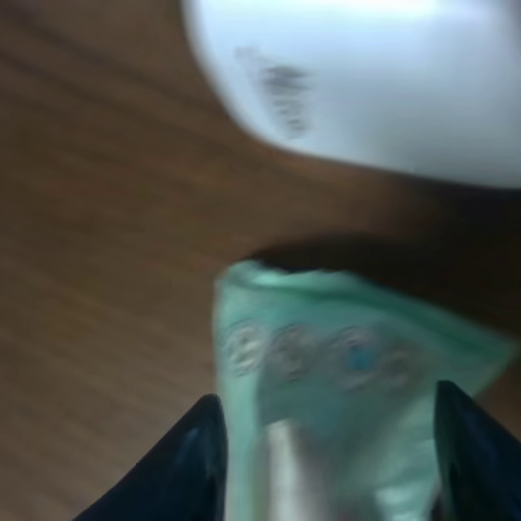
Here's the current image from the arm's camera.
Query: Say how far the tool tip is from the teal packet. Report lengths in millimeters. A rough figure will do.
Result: The teal packet is located 40 millimetres from the end effector's fingertips.
